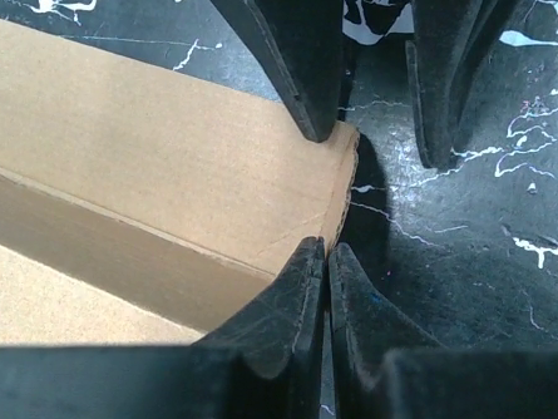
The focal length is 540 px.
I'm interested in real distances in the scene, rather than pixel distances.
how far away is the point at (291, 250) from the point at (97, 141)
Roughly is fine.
about 9 cm
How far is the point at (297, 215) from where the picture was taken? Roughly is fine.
about 19 cm
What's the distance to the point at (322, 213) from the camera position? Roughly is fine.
about 19 cm
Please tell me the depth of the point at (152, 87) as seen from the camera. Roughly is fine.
about 21 cm
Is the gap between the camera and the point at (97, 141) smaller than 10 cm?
no
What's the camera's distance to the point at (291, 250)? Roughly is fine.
about 19 cm
